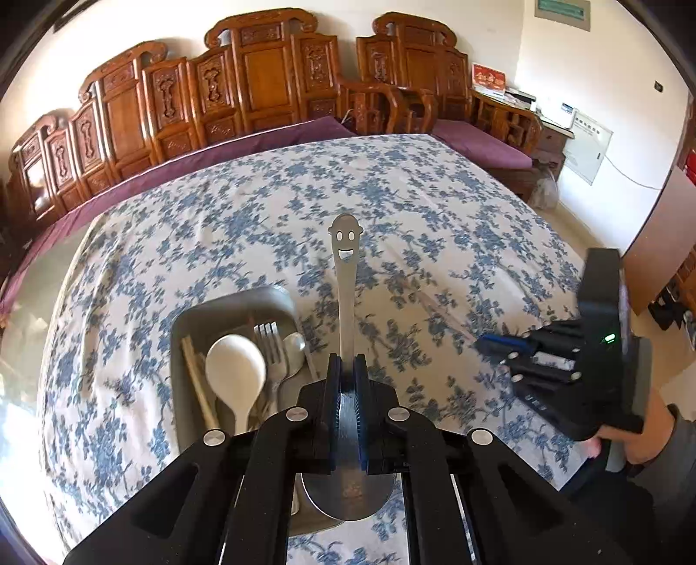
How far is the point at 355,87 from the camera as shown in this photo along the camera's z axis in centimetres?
83.1

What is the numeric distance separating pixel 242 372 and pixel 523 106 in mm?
1973

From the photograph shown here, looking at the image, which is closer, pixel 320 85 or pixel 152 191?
pixel 152 191

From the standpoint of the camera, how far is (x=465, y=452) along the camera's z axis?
0.065 metres

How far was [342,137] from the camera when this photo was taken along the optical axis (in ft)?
2.974

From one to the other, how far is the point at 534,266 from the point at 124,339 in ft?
1.963

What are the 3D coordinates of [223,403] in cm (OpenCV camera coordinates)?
(-11.8, 10.2, 22.1)

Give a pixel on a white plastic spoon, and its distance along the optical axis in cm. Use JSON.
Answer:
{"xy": [235, 370], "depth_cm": 21.2}

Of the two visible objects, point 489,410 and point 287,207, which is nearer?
point 489,410

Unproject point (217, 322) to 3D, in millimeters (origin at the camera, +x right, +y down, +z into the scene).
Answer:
(-130, 27, 245)

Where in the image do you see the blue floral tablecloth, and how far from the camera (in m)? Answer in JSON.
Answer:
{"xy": [413, 209], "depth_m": 0.414}

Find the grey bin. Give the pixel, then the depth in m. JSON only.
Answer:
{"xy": [192, 322], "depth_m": 0.228}

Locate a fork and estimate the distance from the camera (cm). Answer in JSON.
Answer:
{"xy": [272, 343], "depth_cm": 25.2}

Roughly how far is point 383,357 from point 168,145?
1.308 meters

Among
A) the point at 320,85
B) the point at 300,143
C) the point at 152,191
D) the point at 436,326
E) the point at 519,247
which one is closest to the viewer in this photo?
the point at 436,326

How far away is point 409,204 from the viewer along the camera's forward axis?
16.54 inches

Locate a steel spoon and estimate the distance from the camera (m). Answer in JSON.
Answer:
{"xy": [347, 300], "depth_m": 0.126}

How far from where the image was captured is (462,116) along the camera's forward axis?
1223mm

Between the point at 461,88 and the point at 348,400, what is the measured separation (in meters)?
1.744

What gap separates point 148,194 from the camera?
18.92 inches

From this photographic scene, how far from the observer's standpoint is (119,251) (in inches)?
14.11

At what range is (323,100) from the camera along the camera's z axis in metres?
1.019
